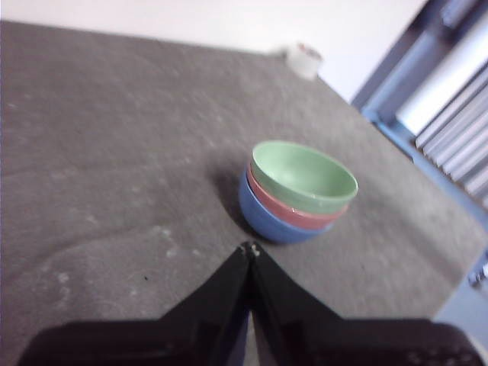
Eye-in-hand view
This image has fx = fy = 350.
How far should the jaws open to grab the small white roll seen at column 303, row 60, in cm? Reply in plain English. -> Width-wise, the small white roll seen at column 303, row 60 comes in at 10.9 cm.
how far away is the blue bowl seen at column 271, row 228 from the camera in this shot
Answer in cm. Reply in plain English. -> In camera coordinates, the blue bowl seen at column 271, row 228 has a depth of 45.4 cm.
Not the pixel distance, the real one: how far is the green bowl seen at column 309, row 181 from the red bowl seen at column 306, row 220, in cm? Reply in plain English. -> The 3D distance between the green bowl seen at column 309, row 181 and the red bowl seen at column 306, row 220 comes to 13.7 cm.
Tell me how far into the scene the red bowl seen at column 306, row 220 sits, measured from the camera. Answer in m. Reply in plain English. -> The distance between the lens and the red bowl seen at column 306, row 220 is 0.430 m.
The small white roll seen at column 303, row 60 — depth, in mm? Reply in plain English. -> The camera is separated from the small white roll seen at column 303, row 60 by 1063 mm.
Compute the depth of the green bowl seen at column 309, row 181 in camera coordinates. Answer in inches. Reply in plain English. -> The green bowl seen at column 309, row 181 appears at a camera distance of 21.8 in.
